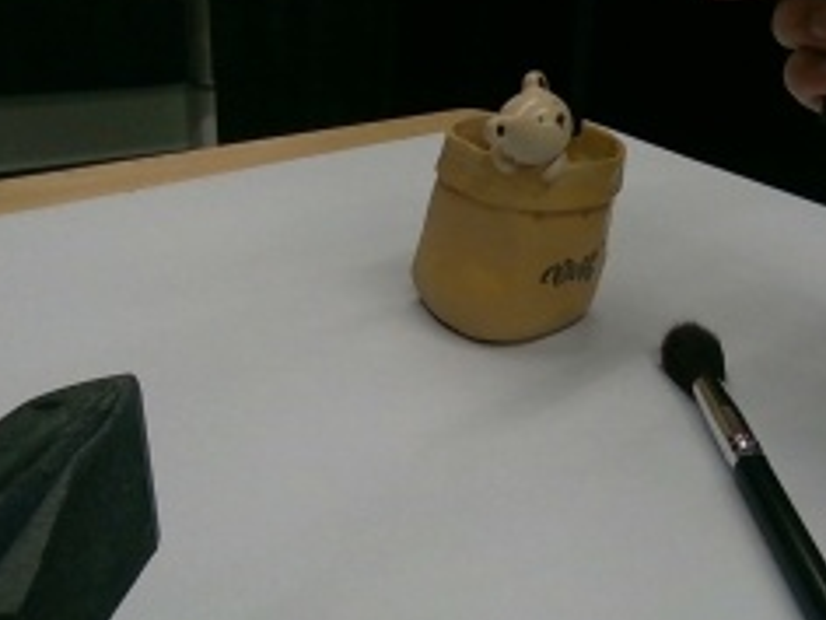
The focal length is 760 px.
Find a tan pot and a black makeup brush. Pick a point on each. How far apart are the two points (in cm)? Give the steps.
Tan pot: pixel (512, 246), depth ≈ 29.8 cm
Black makeup brush: pixel (691, 359), depth ≈ 30.5 cm
Gap across the image ≈ 8.4 cm
Depth gap = 30.5 − 29.8 = 0.7 cm
Straight-line distance = √(gap across the image² + depth gap²) = √(8.4² + 0.7²) = 8.4 cm
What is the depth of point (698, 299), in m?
0.39
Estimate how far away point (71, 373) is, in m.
0.27
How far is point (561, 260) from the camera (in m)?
0.31
